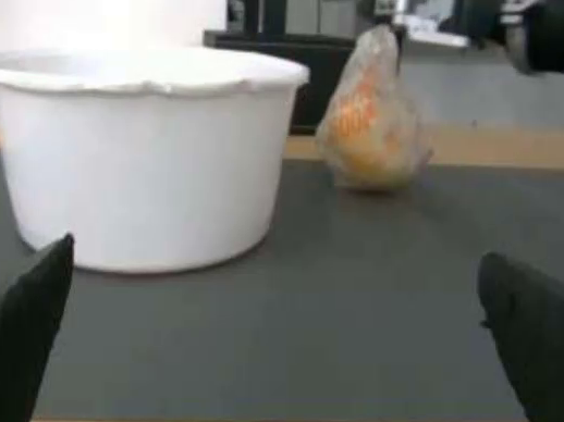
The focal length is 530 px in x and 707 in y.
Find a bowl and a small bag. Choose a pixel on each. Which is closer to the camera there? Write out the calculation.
Bowl: at (143, 159), depth ≈ 30.5 cm
Small bag: at (370, 122), depth ≈ 46.2 cm
Compare the depths: 30.5 < 46.2
Closer: bowl
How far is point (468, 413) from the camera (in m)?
0.24
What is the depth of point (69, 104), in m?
0.29
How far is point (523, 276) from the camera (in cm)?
11.2
